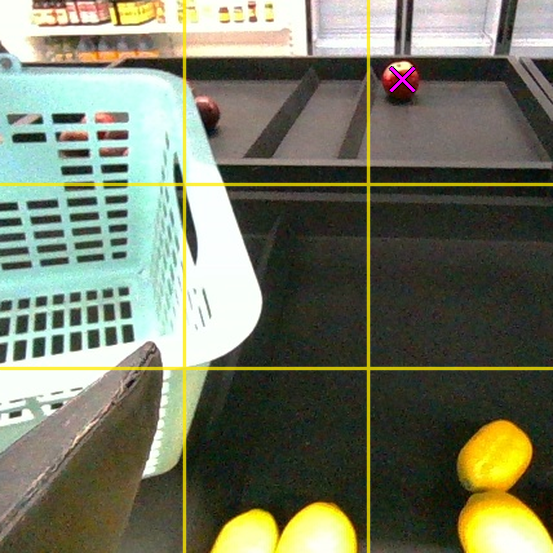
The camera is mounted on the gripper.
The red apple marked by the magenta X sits 4 ft from the camera.
